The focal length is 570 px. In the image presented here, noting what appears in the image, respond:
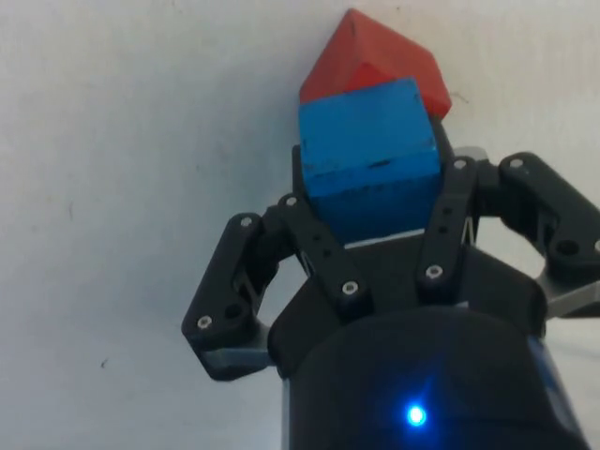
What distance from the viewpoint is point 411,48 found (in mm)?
271

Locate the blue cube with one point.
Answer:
(367,155)

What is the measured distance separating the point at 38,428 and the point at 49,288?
0.219m

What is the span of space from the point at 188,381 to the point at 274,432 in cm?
13.8

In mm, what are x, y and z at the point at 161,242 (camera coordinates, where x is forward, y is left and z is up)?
(366, 90, -5)

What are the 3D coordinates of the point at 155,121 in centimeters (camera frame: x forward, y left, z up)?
(29.9, 7.7, 5.9)

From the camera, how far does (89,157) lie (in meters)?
0.313

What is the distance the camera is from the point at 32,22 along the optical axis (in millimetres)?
256

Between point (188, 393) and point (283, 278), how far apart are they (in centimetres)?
17.7

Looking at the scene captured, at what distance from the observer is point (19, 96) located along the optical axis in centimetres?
28.1

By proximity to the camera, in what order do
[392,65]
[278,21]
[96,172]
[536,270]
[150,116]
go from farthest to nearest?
[536,270] > [96,172] > [150,116] > [278,21] > [392,65]

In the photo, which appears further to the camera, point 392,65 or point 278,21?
point 278,21

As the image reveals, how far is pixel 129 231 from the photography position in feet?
1.170

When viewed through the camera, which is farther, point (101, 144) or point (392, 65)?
point (101, 144)

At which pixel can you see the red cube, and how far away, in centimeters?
(375,60), 23.8 centimeters

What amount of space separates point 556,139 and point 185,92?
0.698ft

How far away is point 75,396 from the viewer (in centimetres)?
49.7

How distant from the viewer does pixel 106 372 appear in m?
0.475

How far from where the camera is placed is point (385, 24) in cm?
27.4
